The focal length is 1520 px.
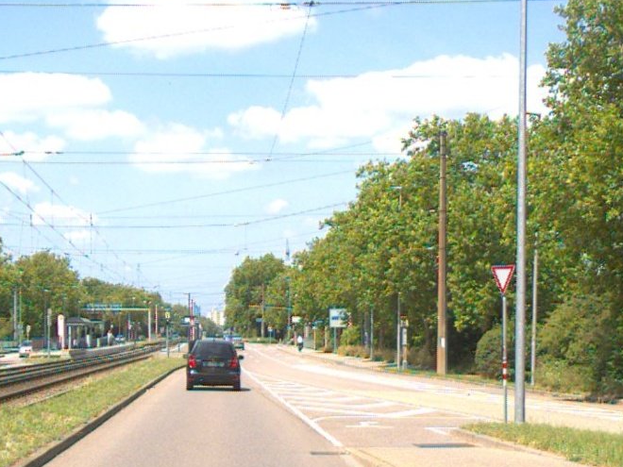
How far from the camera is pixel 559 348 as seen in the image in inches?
2262

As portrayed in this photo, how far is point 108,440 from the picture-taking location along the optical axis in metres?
23.3

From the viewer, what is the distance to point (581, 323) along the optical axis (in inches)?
2218

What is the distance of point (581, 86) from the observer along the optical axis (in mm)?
50295

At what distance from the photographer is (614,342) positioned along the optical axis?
159 feet

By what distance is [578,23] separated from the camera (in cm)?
4642

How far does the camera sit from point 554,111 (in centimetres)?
4994

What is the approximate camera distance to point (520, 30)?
26503 mm
